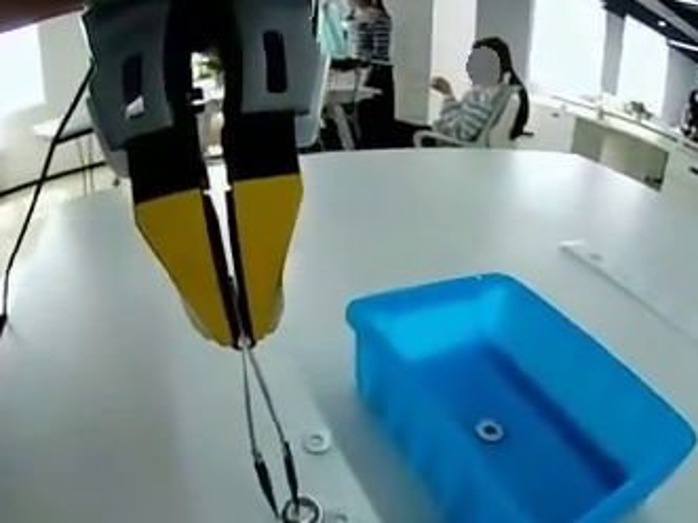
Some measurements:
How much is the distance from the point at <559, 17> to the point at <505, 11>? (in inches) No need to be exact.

37 in

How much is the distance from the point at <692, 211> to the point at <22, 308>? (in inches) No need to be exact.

46 in

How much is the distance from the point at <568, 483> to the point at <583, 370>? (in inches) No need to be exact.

3 in

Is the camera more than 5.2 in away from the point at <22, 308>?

yes

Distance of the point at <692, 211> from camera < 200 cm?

yes

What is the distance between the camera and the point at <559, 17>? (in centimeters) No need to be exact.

409 cm

